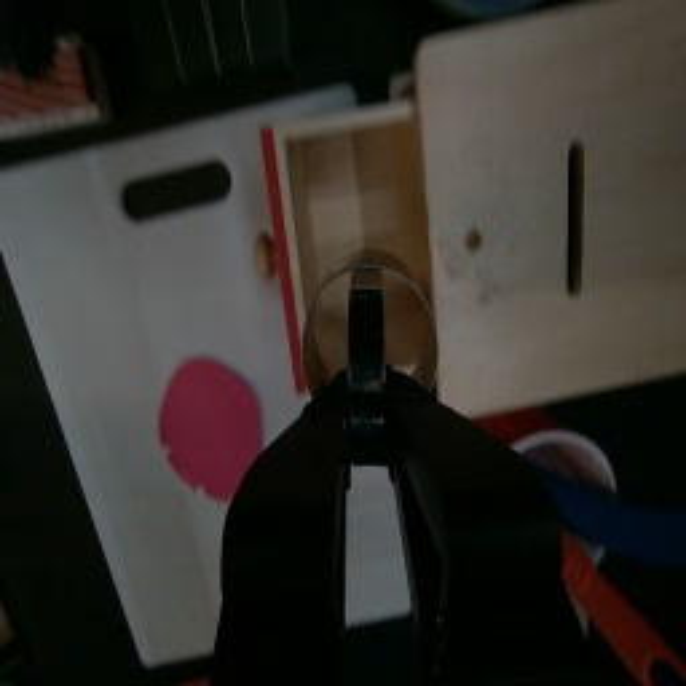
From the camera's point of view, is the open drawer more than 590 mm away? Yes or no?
no
